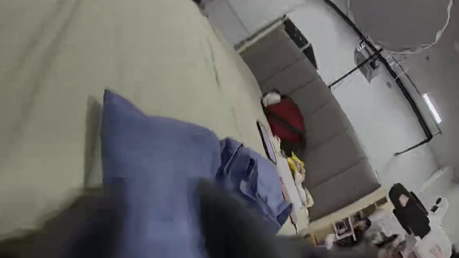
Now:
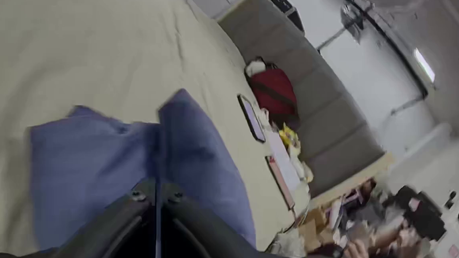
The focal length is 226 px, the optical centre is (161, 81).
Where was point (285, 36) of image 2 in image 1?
[300, 70]
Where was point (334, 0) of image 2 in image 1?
[349, 39]
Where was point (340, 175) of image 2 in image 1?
[337, 204]
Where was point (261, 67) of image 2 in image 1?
[277, 98]
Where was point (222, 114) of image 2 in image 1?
[244, 134]
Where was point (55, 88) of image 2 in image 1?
[144, 95]
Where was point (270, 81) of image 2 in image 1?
[284, 112]
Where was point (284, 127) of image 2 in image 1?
[292, 154]
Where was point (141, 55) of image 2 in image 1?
[190, 77]
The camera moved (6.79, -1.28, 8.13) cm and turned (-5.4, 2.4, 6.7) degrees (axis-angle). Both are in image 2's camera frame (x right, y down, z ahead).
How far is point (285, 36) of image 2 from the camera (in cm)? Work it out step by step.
Same point in image 1: (300, 70)
Lens distortion: too large to triangulate
Depth ≈ 102.6 cm
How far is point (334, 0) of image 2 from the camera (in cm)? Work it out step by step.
Same point in image 1: (349, 39)
Lens distortion: too large to triangulate
Depth ≈ 530.4 cm
